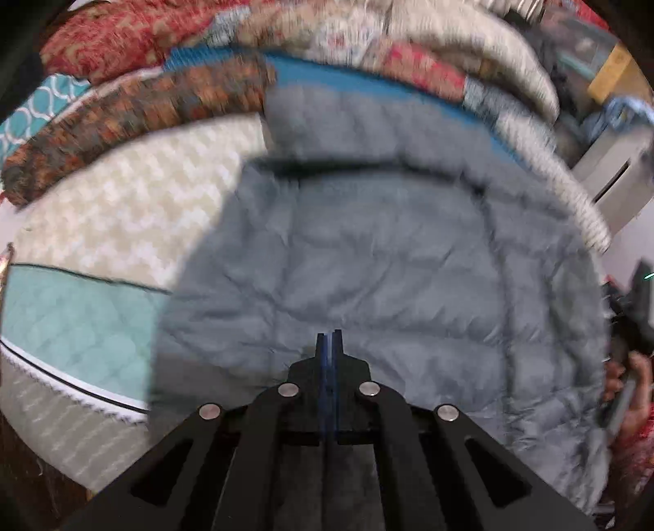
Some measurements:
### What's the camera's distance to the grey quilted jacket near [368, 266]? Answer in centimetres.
17.7 centimetres

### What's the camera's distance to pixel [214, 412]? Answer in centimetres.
6.3 centimetres

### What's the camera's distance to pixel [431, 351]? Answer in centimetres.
15.4 centimetres

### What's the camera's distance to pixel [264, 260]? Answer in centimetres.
15.5 centimetres

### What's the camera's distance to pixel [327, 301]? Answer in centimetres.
15.7 centimetres

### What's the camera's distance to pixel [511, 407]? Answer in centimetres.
14.4 centimetres

